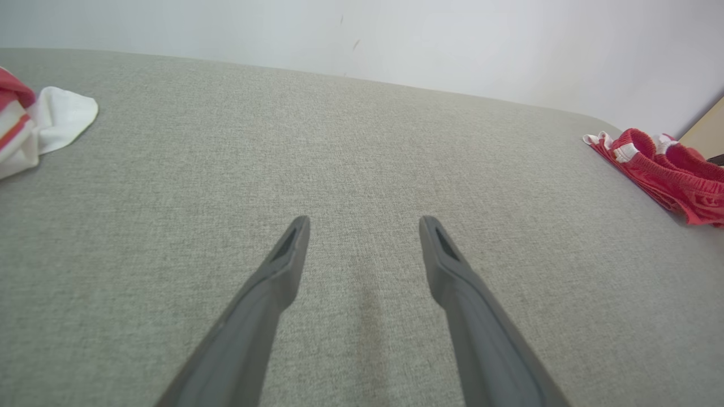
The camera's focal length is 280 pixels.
The depth at point (575, 124) is 45 centimetres.
Between point (481, 107) and point (450, 78), the object deeper in the scene is point (450, 78).
Measured from the camera, the closer of point (288, 195) and point (491, 87) is point (288, 195).
The direct distance between point (546, 197) and point (575, 124) works out to 31 centimetres.
